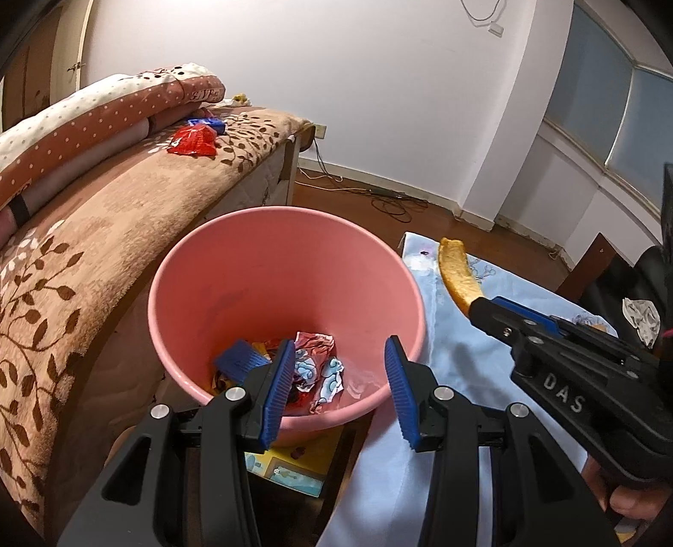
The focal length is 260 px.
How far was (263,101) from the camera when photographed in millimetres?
1386

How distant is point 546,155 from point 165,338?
2.262 metres

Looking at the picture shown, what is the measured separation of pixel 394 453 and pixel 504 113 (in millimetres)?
1727

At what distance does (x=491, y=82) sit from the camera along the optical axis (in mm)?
1077

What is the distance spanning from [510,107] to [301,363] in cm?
170.5

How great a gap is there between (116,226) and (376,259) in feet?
1.020

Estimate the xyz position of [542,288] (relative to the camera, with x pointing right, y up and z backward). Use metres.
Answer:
(0.336, -0.024, -0.333)

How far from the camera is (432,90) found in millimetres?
1218

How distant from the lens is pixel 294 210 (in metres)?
0.279

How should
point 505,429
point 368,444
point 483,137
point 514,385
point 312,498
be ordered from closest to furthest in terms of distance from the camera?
point 505,429, point 368,444, point 514,385, point 312,498, point 483,137

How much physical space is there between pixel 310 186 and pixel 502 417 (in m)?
1.558

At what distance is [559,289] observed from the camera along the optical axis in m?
1.130

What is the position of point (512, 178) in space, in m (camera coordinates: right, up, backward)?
(1.157, 0.626, -1.366)

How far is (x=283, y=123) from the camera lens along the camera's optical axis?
669mm

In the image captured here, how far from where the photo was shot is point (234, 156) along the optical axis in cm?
43.9

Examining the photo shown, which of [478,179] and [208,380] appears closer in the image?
[208,380]

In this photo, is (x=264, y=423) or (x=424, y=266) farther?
(x=424, y=266)

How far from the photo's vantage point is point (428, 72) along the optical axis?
1.140m

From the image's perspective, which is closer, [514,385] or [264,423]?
[264,423]

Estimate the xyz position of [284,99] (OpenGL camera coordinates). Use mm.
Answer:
(-330, 1100, -1373)

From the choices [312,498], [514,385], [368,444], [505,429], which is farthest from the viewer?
[312,498]

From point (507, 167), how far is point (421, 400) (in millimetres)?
1795

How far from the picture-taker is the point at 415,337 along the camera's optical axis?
0.187 m
